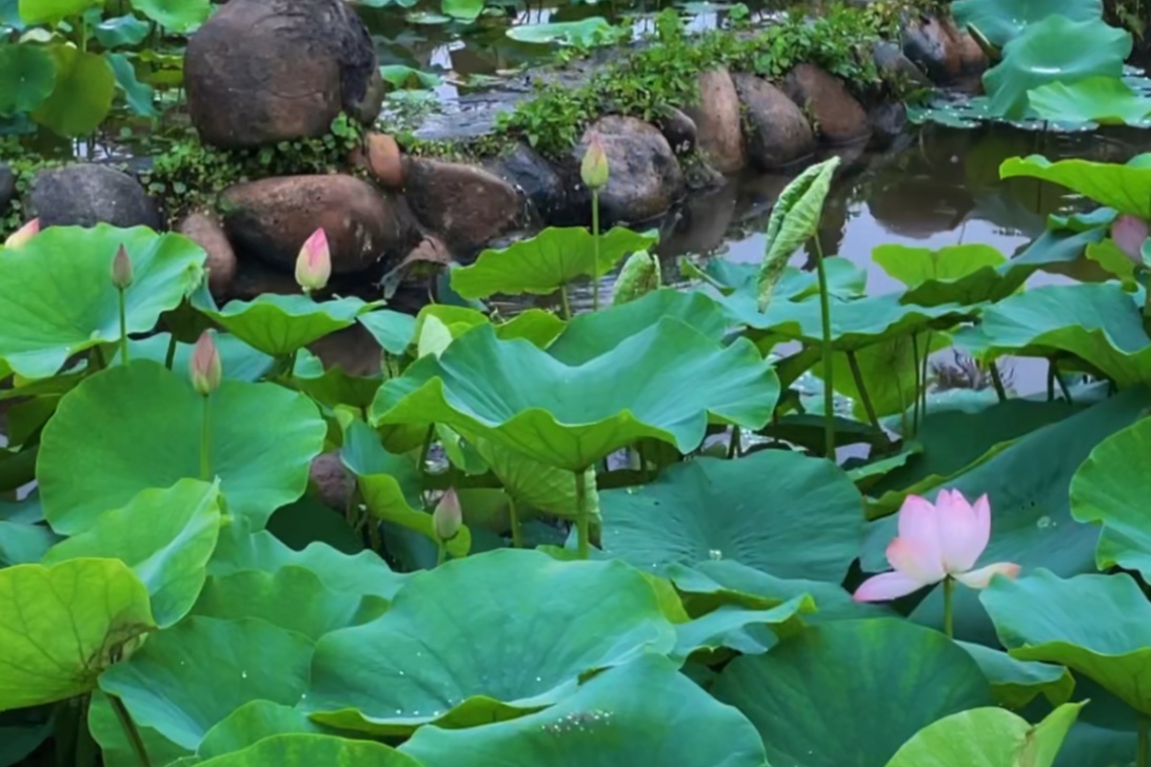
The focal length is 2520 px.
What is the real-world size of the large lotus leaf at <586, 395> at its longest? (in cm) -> 44.4
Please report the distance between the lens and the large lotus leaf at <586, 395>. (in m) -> 2.803
